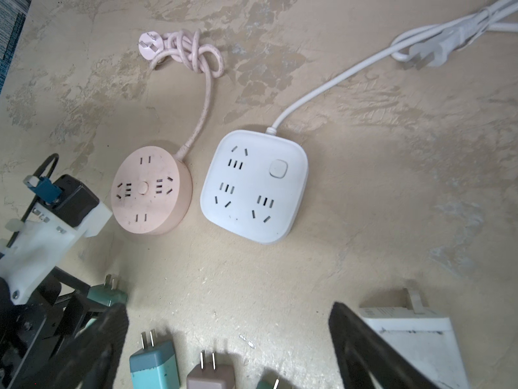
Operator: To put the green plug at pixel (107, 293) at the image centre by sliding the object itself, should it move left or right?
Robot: right
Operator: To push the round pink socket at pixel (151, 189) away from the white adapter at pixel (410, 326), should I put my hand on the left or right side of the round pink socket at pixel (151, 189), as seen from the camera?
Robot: right
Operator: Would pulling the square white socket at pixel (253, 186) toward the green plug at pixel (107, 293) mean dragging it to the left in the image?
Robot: yes
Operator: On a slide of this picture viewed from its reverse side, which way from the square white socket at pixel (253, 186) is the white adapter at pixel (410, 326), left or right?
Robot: left
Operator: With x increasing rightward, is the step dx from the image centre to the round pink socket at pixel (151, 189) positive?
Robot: no
